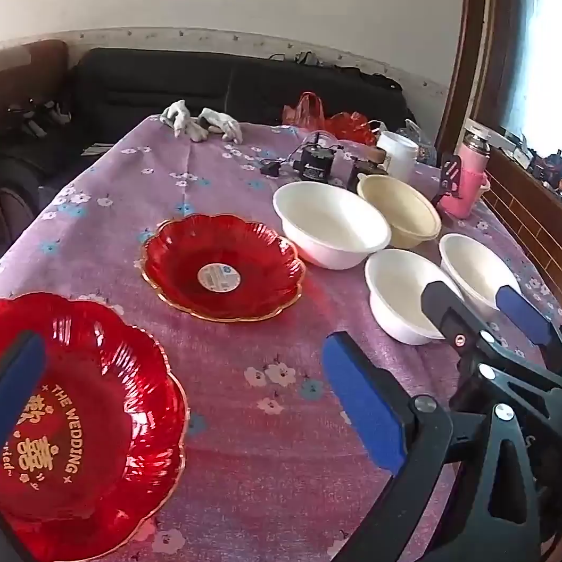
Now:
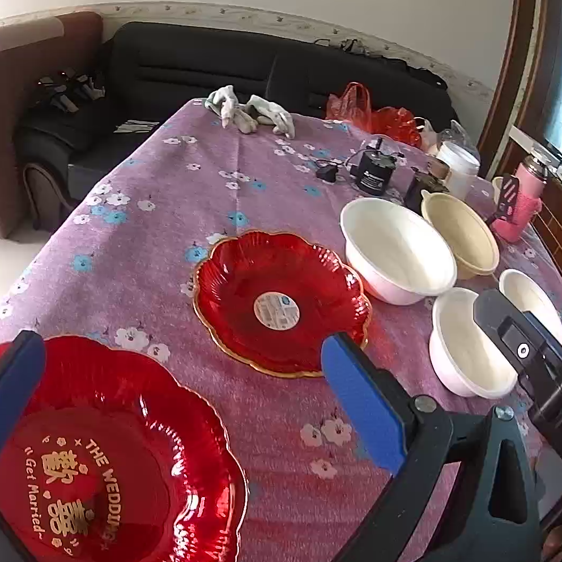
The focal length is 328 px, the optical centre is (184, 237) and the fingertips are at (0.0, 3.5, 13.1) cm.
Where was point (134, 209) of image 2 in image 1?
[94, 205]
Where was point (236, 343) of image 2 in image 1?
[180, 301]
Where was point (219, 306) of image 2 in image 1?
[165, 273]
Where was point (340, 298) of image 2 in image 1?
[277, 263]
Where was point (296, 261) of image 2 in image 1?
[235, 236]
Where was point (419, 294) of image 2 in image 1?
[353, 257]
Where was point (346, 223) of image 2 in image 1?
[279, 203]
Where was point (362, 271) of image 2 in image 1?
[297, 241]
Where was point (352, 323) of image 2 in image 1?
[287, 282]
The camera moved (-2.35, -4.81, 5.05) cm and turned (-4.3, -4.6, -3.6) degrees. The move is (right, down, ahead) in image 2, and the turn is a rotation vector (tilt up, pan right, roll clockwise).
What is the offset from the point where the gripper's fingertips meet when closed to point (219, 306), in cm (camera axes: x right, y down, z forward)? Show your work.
Same point in image 1: (165, 273)
Lens distortion: small
Corrected for the turn = (165, 273) rotated by (4.3, 4.6, 3.6) degrees = (190, 248)
Parallax in y = 248 - 306 = -58 px
Pixels from centre = 248 - 237 = 11 px
Depth = (focal length · move down - pixels from centre · move ahead) / parallax = (328 · (-4.81) - 11 · 5.05) / (-58) = (-1577.68 - 55.55) / (-58) = -1633.23 / (-58) = 28.2 cm
Right of the camera ≈ 3.1 cm
Down from the camera ≈ 6.1 cm
From the fingertips = (right, down, depth) - fingertips = (3.1, 6.1, 28.2) - (0.0, 3.5, 13.1) = (3.1, 2.6, 15.1) cm
Would the fingertips close on that exact spot? no
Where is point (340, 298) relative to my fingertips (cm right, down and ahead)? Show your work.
Same point in image 1: (277, 263)
Lens distortion: too large to triangulate
Depth by eye ≈ 28.6 cm
Right of the camera ≈ 15.0 cm
Down from the camera ≈ 5.9 cm
From the fingertips = (right, down, depth) - fingertips = (15.0, 5.9, 28.6) - (0.0, 3.5, 13.1) = (15.0, 2.4, 15.5) cm
Would the fingertips close on that exact spot? no
